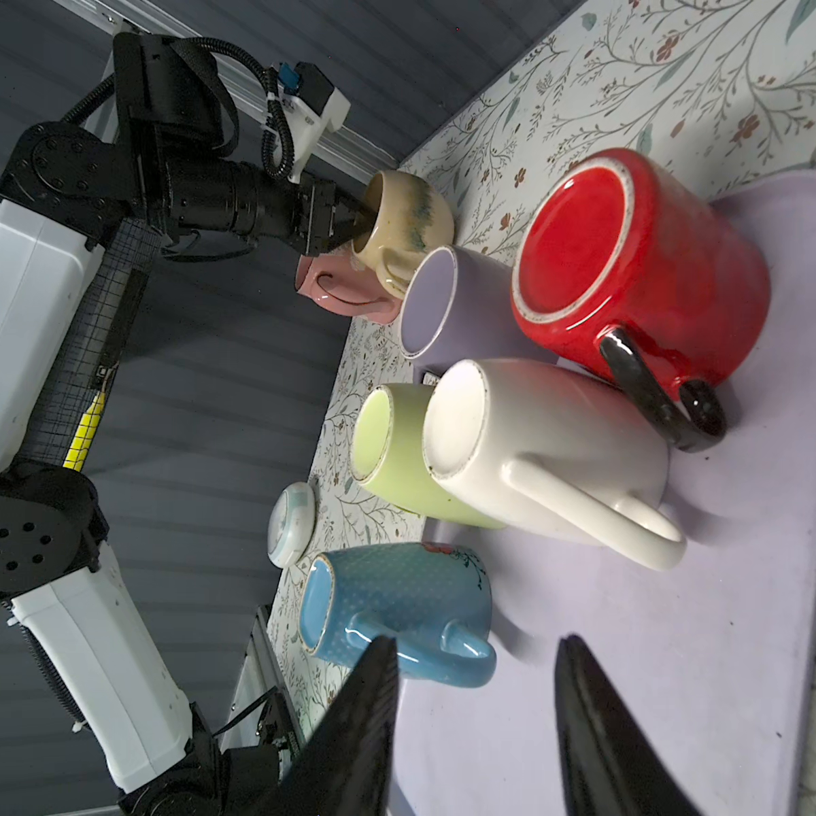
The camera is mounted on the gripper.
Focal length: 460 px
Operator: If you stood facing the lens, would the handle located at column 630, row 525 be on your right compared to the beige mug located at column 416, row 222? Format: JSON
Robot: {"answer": "no"}
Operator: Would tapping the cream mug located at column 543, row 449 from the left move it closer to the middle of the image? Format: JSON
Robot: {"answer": "no"}
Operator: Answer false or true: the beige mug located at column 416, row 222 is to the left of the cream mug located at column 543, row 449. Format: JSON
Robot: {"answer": "true"}
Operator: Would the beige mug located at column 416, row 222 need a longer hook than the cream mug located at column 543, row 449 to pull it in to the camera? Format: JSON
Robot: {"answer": "yes"}
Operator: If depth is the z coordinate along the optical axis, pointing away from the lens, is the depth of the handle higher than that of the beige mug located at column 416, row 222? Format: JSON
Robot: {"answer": "no"}
